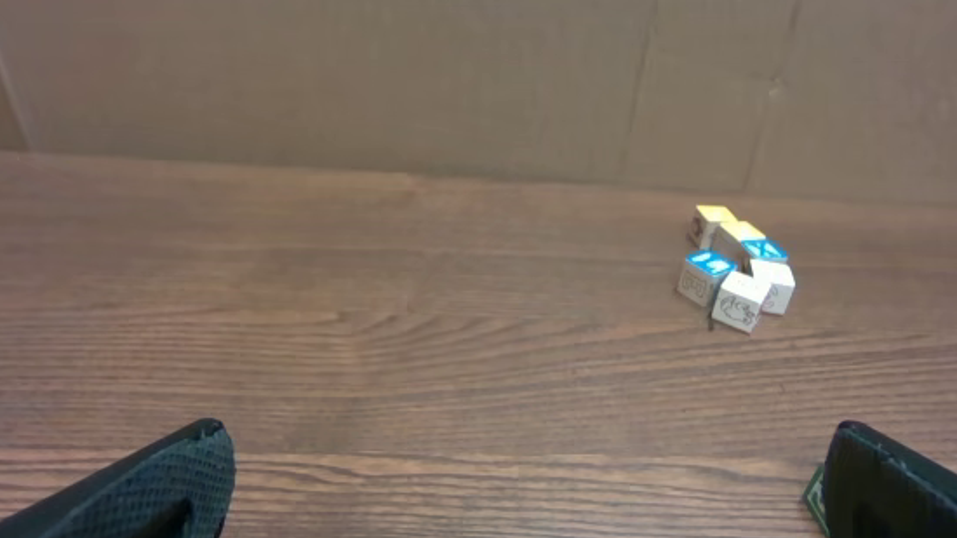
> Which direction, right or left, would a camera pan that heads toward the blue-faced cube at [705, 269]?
right
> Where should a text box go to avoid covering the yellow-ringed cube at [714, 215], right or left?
left
